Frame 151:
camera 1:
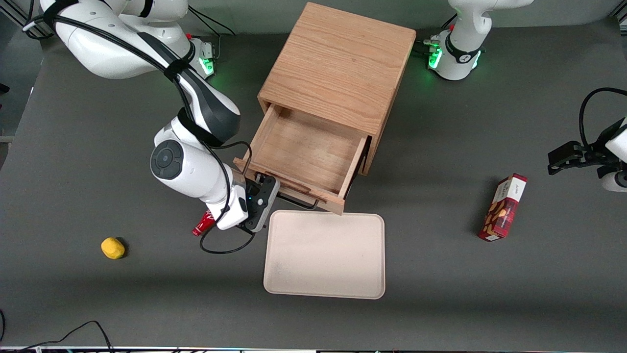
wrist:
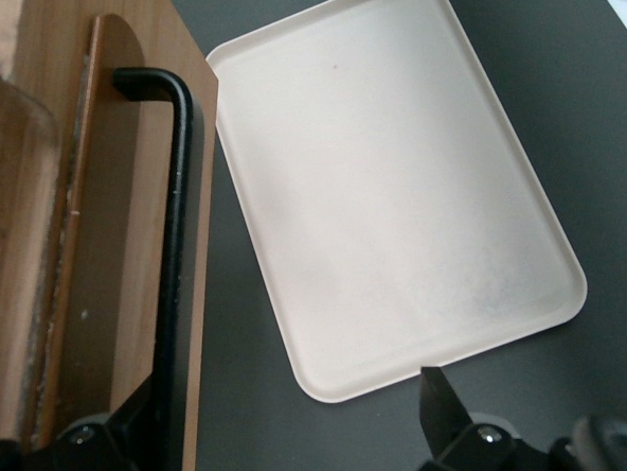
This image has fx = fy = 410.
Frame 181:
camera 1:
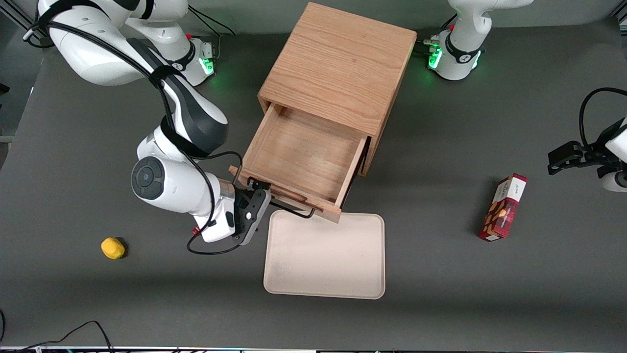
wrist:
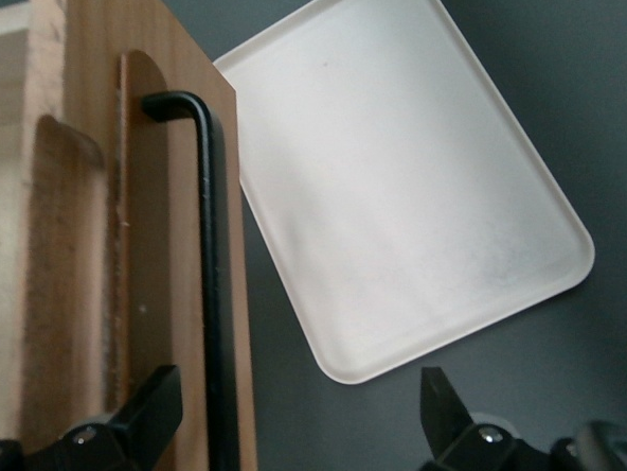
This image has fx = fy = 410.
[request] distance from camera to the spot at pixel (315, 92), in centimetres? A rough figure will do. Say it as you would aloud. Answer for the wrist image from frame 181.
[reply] forty-four centimetres
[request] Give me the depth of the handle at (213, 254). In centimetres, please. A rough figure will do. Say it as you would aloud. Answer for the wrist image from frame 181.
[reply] fifteen centimetres
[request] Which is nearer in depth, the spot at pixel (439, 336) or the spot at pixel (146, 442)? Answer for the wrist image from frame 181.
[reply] the spot at pixel (146, 442)
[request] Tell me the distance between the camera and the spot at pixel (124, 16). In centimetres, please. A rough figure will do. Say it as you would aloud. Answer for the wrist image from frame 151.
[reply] seventeen centimetres
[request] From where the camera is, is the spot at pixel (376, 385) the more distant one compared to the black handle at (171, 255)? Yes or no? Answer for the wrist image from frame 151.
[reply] yes
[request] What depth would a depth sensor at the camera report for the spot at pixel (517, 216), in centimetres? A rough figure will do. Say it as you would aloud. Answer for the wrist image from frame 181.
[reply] thirty-seven centimetres
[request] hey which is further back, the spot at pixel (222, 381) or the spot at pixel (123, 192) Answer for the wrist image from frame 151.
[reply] the spot at pixel (222, 381)
